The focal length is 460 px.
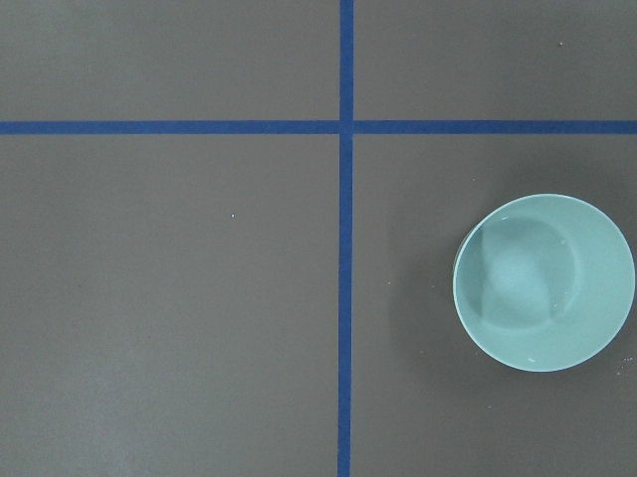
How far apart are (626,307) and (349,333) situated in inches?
7.61

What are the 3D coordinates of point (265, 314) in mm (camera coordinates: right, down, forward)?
(-40, 56, 349)

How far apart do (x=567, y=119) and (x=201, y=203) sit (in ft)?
0.888

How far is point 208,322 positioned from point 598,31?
35.0cm

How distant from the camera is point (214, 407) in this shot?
14.10 inches

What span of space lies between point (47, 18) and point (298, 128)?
194mm

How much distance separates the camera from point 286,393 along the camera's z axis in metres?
0.356

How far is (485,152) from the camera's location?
0.333m

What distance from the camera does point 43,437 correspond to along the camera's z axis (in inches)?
14.27

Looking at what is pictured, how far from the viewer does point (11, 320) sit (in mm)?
353

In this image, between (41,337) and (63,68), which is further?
(41,337)

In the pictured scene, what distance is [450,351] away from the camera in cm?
35.1

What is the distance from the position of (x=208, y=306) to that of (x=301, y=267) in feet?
0.250

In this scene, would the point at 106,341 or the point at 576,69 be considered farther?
the point at 106,341

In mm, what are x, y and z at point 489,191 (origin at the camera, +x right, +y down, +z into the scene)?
(124, -36, 336)

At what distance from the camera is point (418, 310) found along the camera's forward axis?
34.7 cm

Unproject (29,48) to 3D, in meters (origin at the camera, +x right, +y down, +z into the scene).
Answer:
(-0.207, -0.138, 0.329)

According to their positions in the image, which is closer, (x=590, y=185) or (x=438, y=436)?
(x=590, y=185)

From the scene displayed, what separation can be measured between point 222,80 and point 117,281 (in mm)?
168

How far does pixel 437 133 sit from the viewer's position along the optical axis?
33.2cm

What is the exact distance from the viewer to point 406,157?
1.096 feet
